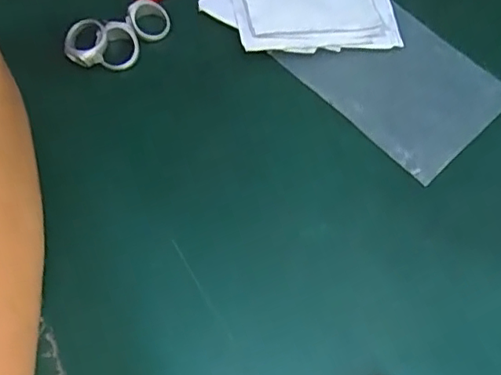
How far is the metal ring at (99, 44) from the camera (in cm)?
30.2
